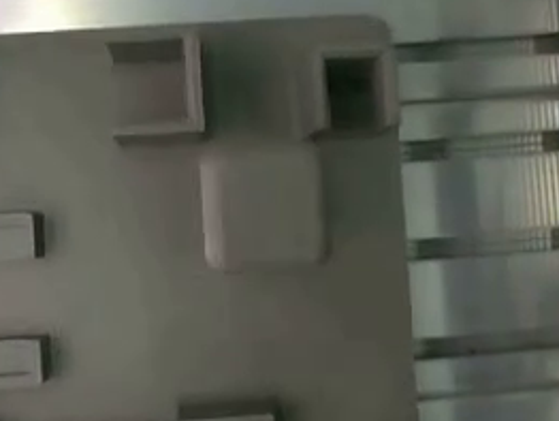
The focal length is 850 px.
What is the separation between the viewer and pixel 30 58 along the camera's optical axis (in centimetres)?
32.2

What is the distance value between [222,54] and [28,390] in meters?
0.151

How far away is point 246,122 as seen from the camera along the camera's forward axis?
0.332m

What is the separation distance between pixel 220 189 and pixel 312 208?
3.7 cm

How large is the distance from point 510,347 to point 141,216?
0.514 ft

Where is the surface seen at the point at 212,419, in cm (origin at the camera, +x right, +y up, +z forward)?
(-2.5, -7.5, 30.6)

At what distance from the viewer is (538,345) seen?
0.351 metres

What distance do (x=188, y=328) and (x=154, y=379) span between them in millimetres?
24

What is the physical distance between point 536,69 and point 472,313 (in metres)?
0.102

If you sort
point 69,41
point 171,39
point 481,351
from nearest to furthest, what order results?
point 171,39
point 69,41
point 481,351

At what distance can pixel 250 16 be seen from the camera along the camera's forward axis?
33.8cm

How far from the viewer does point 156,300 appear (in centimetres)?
32.7

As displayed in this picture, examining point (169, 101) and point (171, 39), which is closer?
point (171, 39)

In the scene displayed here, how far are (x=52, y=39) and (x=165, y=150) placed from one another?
0.062 metres

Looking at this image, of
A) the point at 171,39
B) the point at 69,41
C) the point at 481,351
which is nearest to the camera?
the point at 171,39

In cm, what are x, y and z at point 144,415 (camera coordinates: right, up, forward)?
(-5.3, -7.9, 32.6)

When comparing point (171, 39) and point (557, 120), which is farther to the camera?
point (557, 120)

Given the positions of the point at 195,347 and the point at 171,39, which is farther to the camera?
the point at 195,347

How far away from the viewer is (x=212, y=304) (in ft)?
1.082

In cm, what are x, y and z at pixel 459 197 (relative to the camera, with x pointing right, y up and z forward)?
(7.2, 0.5, 34.8)

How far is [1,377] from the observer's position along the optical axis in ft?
1.016

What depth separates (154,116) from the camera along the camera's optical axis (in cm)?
32.7

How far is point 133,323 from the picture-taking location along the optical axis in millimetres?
326
